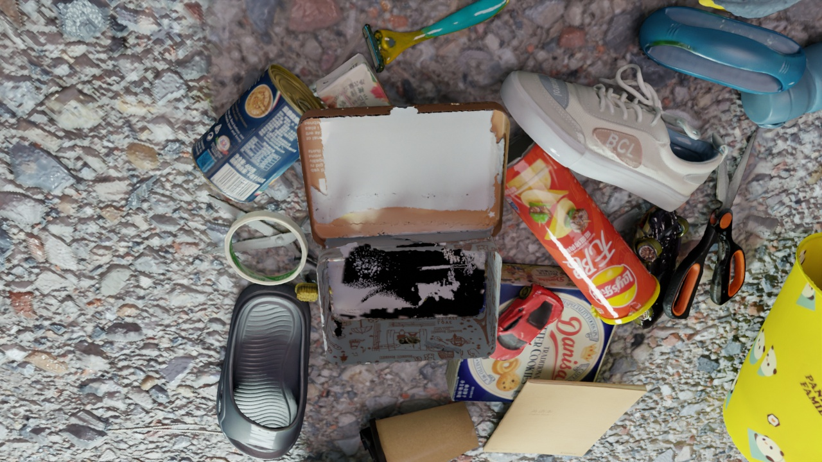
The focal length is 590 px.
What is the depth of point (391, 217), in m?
0.517
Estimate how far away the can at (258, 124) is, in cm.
53.9
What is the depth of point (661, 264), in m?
0.653
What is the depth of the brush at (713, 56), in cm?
52.3
